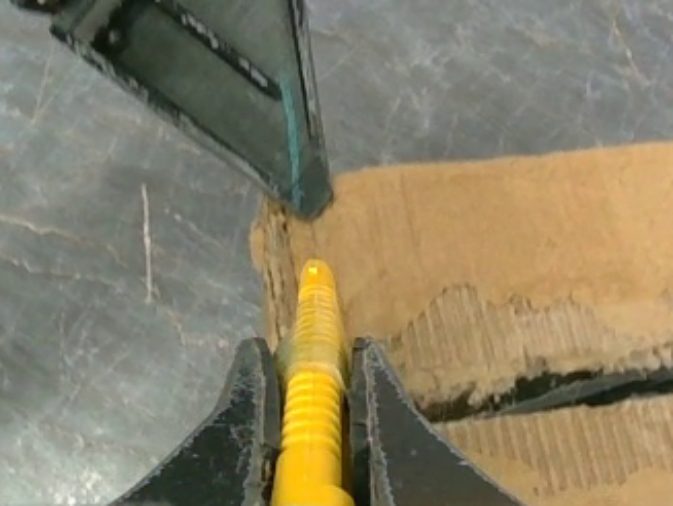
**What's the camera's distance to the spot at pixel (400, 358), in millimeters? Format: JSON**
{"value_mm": 217}

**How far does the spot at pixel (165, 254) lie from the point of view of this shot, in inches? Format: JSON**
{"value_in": 16.5}

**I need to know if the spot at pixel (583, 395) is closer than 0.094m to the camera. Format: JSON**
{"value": false}

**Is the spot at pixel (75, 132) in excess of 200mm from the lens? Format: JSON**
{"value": true}

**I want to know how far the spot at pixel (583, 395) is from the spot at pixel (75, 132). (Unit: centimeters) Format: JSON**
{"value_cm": 32.9}

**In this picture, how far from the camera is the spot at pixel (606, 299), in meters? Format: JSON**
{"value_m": 0.232}

